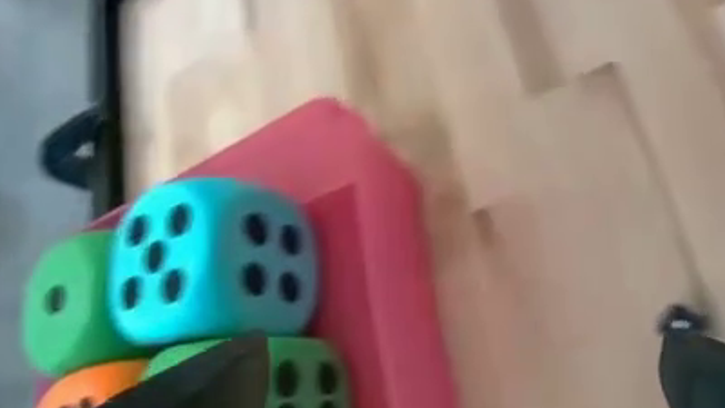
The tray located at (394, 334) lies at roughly 23.6 centimeters from the camera.
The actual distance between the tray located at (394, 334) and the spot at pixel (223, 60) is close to 28.5 centimeters.
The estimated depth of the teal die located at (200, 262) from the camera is 28.0 centimeters.
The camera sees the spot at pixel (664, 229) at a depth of 23.7 centimeters.
